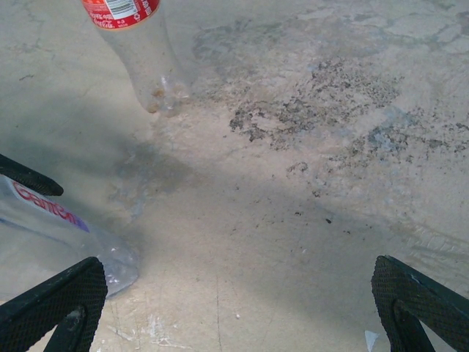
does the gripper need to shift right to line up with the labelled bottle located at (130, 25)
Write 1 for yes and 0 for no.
0

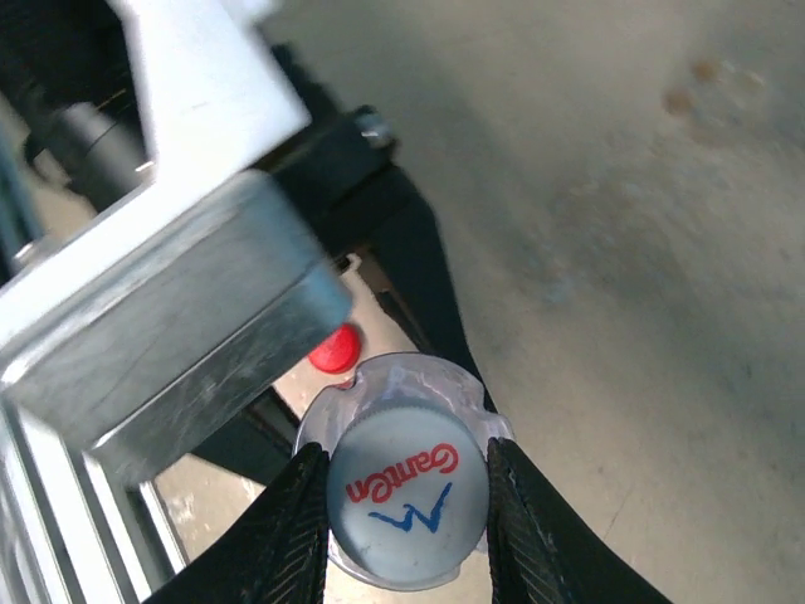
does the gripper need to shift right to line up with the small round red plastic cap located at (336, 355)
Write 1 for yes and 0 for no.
0

